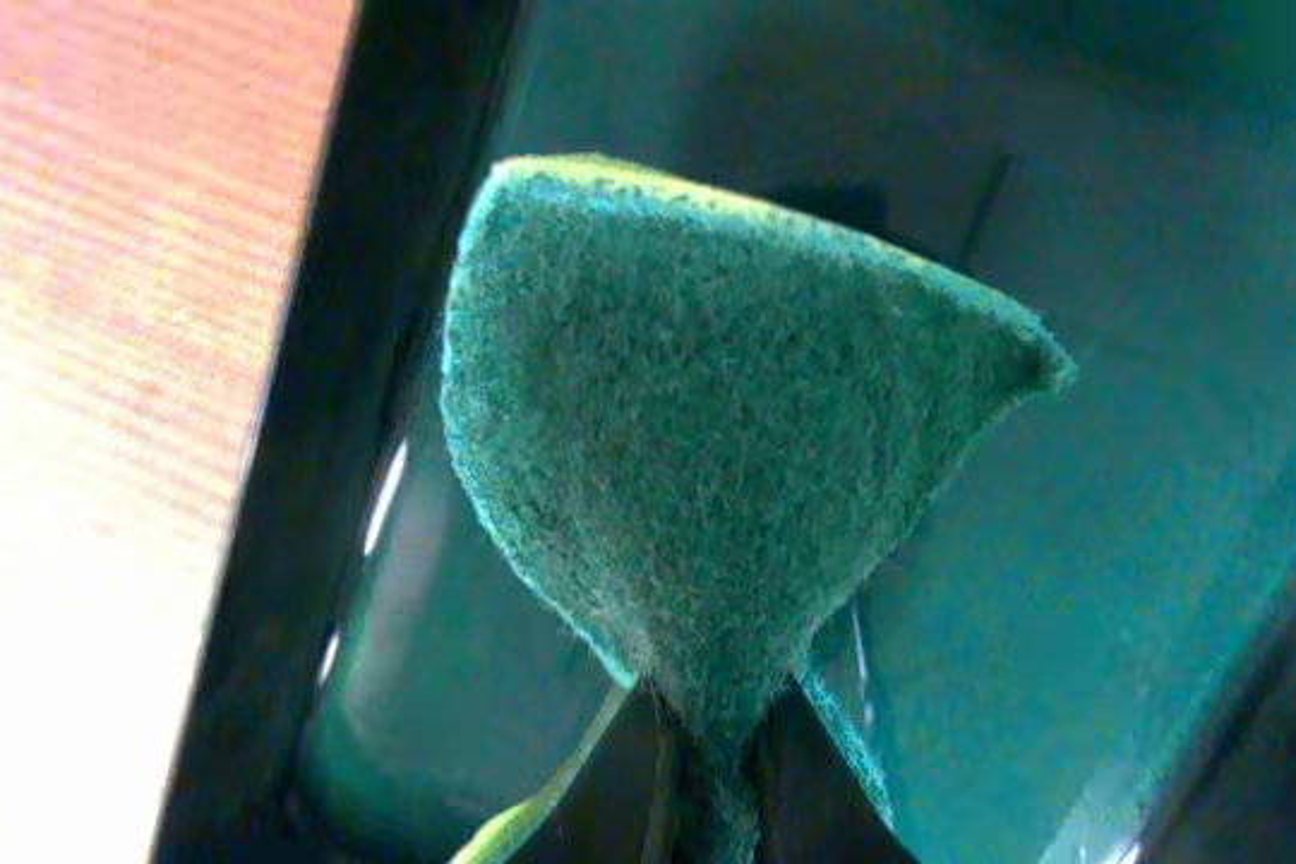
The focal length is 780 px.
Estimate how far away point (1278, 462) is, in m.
0.143
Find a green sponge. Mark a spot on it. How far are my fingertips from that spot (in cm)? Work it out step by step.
Where the fingertips would meet: at (709, 709), depth ~ 9.5 cm
Green sponge: at (728, 373), depth ~ 8.4 cm
Forward = object depth - fingertip depth = 8.4 - 9.5 = -1.1 cm
Right of the fingertips ~ 0.2 cm
Down from the fingertips ~ -4.0 cm
Straight-line distance = sqrt(forward**2 + right**2 + down**2) = sqrt((-1.1)**2 + 0.2**2 + (-4.0)**2) = 4.2 cm
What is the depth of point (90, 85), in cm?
15.1
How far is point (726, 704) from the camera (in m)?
0.085
